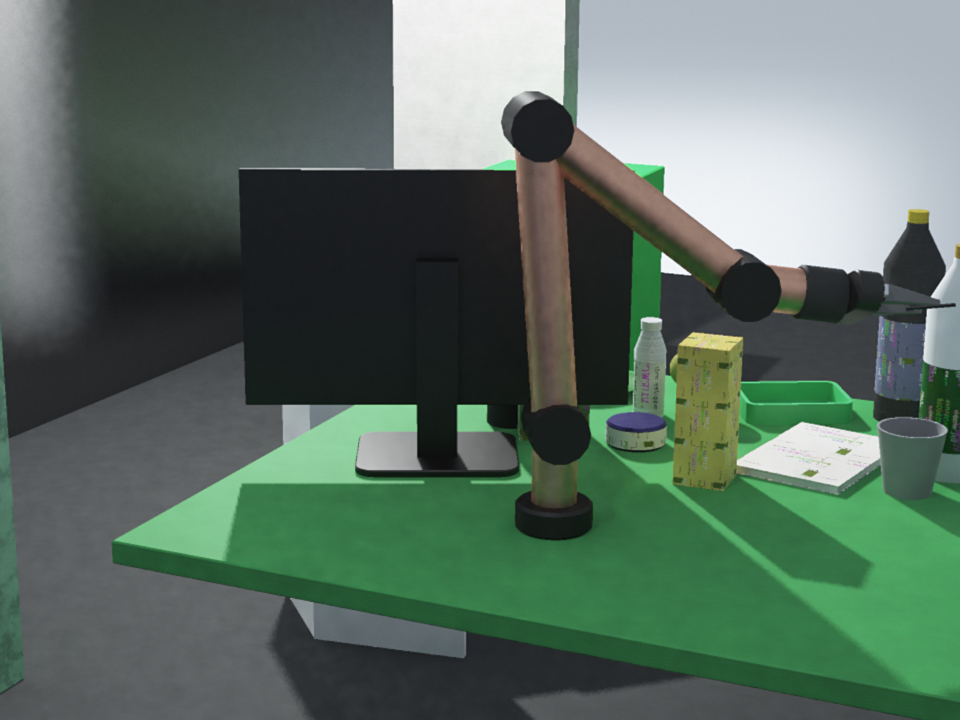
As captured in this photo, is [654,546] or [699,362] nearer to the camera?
[654,546]

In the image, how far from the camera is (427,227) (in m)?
2.306

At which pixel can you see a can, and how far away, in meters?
[636,432], 2.409 meters

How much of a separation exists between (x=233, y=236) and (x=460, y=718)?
2984 mm

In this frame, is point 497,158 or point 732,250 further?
point 497,158

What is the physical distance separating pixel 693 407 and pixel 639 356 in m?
0.306

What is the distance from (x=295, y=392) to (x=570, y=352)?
468mm

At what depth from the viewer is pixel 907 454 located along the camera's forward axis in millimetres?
2220

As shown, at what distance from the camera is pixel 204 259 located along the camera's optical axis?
19.516 feet

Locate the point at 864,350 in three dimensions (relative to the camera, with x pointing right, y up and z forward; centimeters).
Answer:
(135.9, 3.4, 617.2)

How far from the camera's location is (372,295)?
2.329m

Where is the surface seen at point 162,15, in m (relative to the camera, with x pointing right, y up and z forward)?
(-1.012, 1.098, 5.567)

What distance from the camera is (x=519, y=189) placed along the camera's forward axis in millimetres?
2015

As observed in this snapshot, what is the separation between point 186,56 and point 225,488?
3687 millimetres

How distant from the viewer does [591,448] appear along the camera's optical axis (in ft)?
7.995

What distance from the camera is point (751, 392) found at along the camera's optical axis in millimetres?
2651

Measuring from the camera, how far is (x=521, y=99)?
1.996m

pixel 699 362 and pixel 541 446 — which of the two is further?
pixel 699 362
